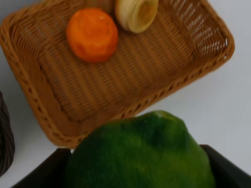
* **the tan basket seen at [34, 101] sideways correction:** left 11.3cm
